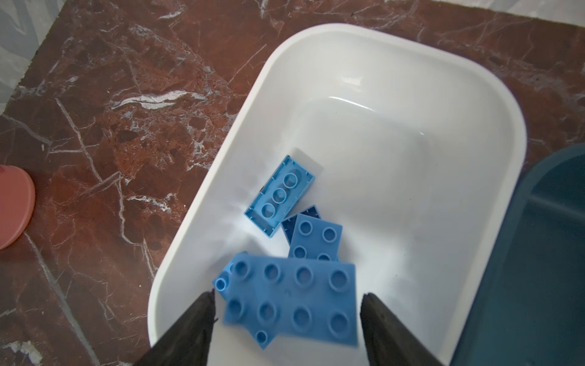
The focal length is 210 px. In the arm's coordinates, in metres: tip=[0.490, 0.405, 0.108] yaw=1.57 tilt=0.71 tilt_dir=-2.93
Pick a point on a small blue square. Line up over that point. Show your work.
Small blue square: pixel (317, 241)
Going straight down, the gripper lands at: (304, 271)
Error right in the picture ≈ 0.013 m
Error up in the picture ≈ 0.024 m
Picture right, in the arm's axes = (cos(yaw), sin(yaw)) = (cos(1.57), sin(1.57)) = (0.001, 1.000)
Picture up, in the arm's axes = (-sin(yaw), cos(yaw)) = (-1.000, 0.001)
Move = error right × picture right + error up × picture up = 0.013 × (0.001, 1.000) + 0.024 × (-1.000, 0.001) = (-0.024, 0.013) m
Goal = tip + move = (0.490, 0.405) + (-0.024, 0.013) = (0.466, 0.418) m
Distance to move = √((-0.024)² + 0.013²) = 0.027 m
Lined up before moving (within 0.02 m)? 0.027 ≥ 0.02, so no
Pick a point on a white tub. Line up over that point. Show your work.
White tub: pixel (348, 35)
Going straight down, the gripper lands at: (304, 271)
Error right in the picture ≈ 0.039 m
Error up in the picture ≈ 0.154 m
Picture right, in the arm's axes = (cos(yaw), sin(yaw)) = (cos(1.57), sin(1.57)) = (0.001, 1.000)
Picture up, in the arm's axes = (-sin(yaw), cos(yaw)) = (-1.000, 0.001)
Move = error right × picture right + error up × picture up = 0.039 × (0.001, 1.000) + 0.154 × (-1.000, 0.001) = (-0.154, 0.039) m
Goal = tip + move = (0.490, 0.405) + (-0.154, 0.039) = (0.336, 0.444) m
Distance to move = √((-0.154)² + 0.039²) = 0.159 m
Lined up before moving (within 0.02 m)? 0.159 ≥ 0.02, so no
